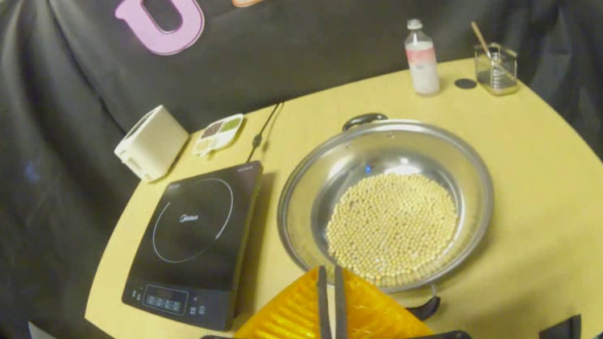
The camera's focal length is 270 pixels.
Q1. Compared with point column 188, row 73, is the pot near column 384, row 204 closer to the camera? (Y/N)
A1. Y.

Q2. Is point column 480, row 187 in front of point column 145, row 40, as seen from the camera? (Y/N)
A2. Y.

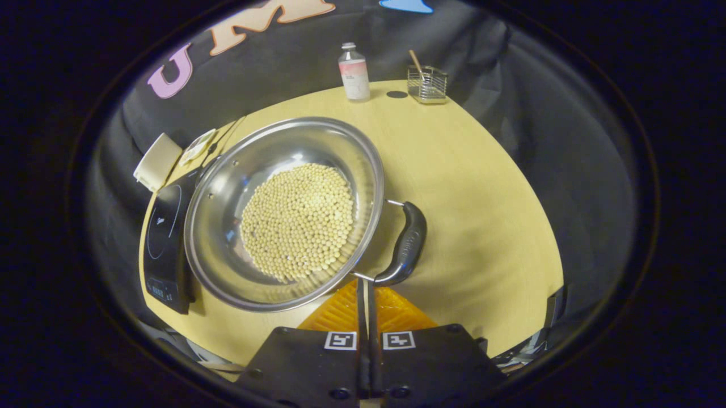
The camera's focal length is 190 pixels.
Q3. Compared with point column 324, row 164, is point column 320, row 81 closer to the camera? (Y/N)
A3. N.

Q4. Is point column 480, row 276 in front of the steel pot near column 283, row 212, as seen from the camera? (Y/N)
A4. Y.

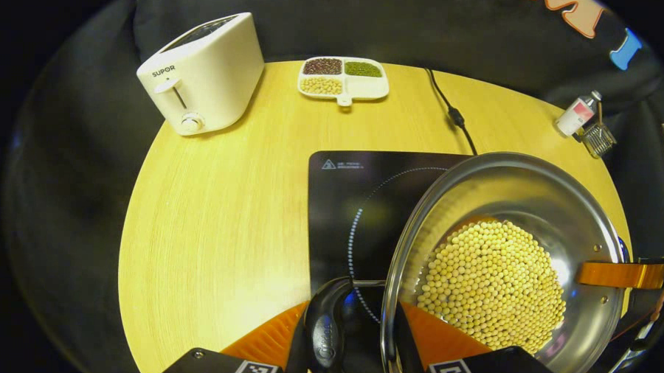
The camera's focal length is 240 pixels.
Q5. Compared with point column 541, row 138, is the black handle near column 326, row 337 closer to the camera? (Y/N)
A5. Y.

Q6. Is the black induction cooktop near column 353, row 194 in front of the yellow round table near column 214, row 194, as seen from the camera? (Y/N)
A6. Y.

